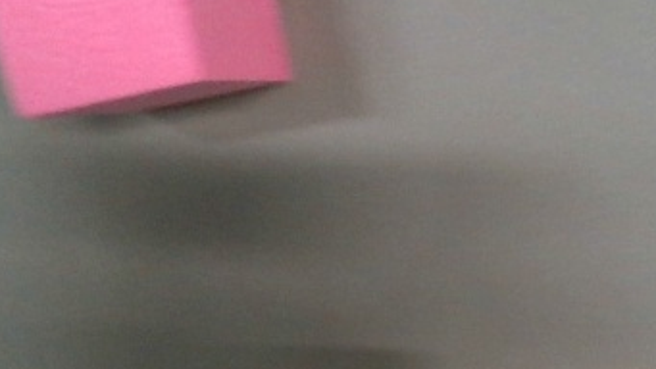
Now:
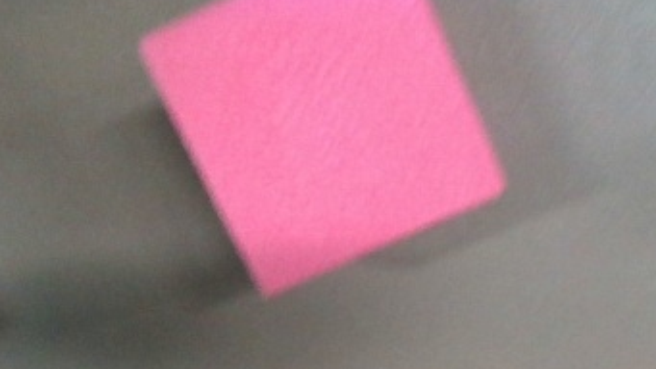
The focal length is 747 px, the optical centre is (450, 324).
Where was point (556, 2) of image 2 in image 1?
out of view
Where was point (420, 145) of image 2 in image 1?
[140, 24]
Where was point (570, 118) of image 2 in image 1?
[355, 43]
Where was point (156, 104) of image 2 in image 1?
out of view
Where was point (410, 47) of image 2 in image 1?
out of view
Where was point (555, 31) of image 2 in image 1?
out of view
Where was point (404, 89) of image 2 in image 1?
out of view
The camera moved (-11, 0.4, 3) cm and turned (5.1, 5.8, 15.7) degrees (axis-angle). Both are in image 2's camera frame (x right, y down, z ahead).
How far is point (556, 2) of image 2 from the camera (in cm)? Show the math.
In image 1: out of view, so can't triangulate
Estimated depth ≈ 20.7 cm
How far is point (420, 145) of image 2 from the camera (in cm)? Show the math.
In image 1: (140, 24)
Lens distortion: small
Corrected for the turn = (140, 24) rotated by (-5.1, -5.8, -15.7) degrees = (-6, 191)
Parallax in x = -6 − 420 = -426 px
Pixels from centre = -6 − 450 = -456 px
Depth = (focal length × move right − pixels from centre × move ahead) / parallax = (747 × (-11) − (-456) × 3) / (-426) = (-8217 − (-1368)) / (-426) = -6849 / (-426) = 16.1 cm
